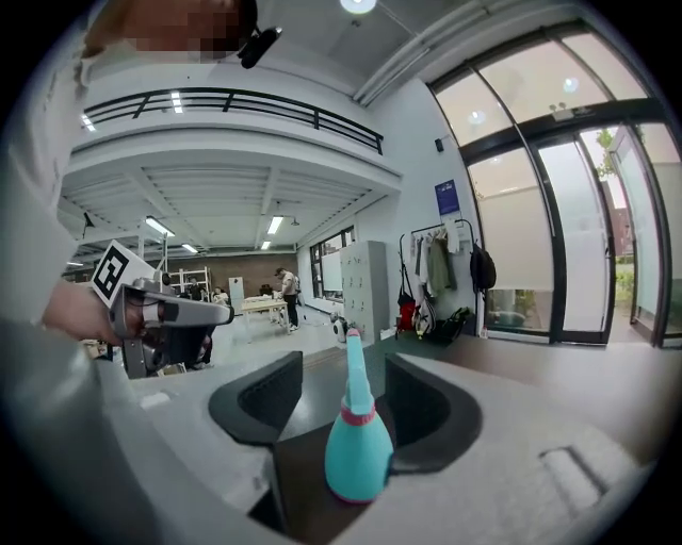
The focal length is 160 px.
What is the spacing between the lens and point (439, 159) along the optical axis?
176.1 cm

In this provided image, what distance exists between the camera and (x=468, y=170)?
1671mm

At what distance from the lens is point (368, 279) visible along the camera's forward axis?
2642mm

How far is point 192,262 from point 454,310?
7167mm

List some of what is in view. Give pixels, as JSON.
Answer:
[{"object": "bulb", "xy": [356, 453]}]

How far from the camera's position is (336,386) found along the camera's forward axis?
0.69 meters

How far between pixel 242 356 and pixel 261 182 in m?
2.95

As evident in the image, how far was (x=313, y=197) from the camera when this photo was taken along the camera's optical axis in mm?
2914

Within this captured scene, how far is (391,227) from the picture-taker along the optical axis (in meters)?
2.64

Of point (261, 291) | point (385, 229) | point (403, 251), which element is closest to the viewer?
point (403, 251)

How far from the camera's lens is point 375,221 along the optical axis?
2.95 meters

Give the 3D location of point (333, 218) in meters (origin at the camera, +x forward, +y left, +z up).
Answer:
(4.015, 0.266, 1.461)

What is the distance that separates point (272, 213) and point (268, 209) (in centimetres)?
26.6

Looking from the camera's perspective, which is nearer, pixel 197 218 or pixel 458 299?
pixel 458 299

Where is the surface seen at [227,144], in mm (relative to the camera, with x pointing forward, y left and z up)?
(1094, 1107, 1259)

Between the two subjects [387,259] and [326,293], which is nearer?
[387,259]

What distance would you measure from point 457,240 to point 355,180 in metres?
1.50

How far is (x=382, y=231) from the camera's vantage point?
2.85m
